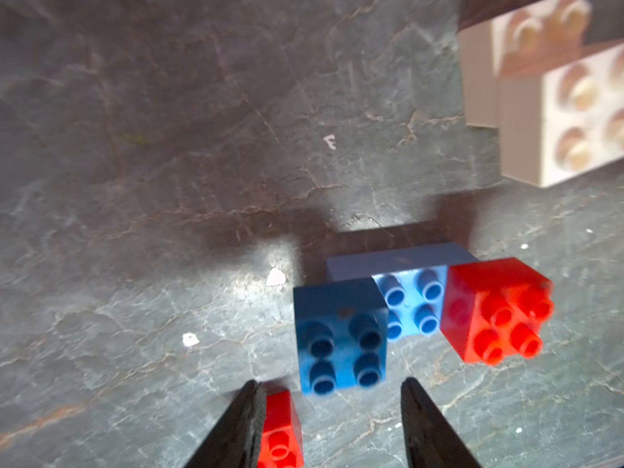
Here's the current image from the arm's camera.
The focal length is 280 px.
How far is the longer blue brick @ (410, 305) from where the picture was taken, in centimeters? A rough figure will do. It's roughly 12 centimeters from the lens.
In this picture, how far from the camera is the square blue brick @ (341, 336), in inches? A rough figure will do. I'd estimate 4 inches.
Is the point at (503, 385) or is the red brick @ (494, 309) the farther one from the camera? It's the point at (503, 385).
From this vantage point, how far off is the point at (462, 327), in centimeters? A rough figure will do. The depth is 11 centimeters.
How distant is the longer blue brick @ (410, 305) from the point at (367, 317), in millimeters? Approximately 34 millimeters.
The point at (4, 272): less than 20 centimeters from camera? yes
